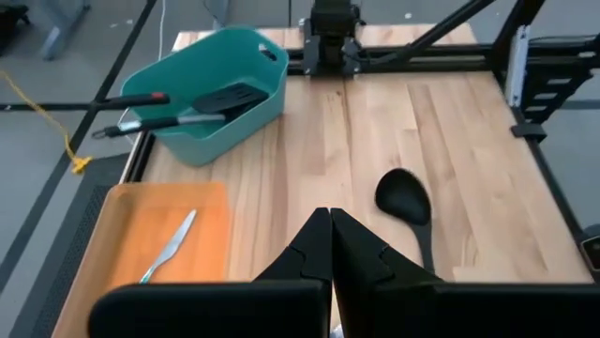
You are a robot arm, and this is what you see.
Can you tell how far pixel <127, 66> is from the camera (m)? 2.133 m.
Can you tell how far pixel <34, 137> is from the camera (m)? 1.770 m.
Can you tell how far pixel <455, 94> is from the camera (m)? 0.644 m.
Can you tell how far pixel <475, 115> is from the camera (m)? 0.611 m.
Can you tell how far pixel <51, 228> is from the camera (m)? 1.444 m.
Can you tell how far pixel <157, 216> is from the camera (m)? 0.518 m.
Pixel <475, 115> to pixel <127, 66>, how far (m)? 2.294 m.
